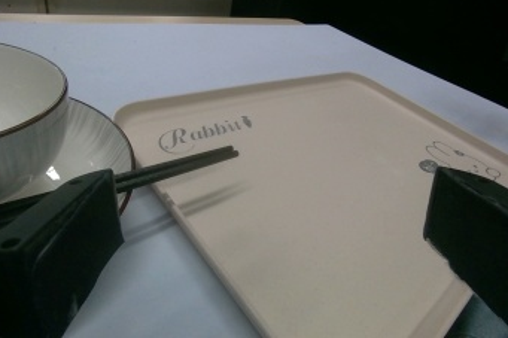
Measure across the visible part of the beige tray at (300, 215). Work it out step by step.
Actual size ≈ 28.2 cm
Edge pixels: (132, 104), (469, 291)
Size in pixels = √((469 − 132)² + (291 − 104)²) = 385 px
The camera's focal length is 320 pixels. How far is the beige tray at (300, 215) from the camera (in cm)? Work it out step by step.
Distance from the camera = focal length × actual size ÷ size in pixels = 320 × 28.2 ÷ 385 = 23.4 cm
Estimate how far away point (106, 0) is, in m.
1.475
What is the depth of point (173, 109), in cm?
30.6
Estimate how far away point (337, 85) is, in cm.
44.6
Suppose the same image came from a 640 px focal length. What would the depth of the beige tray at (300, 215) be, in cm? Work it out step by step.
Distance from the camera = focal length × actual size ÷ size in pixels = 640 × 28.2 ÷ 385 = 46.9 cm
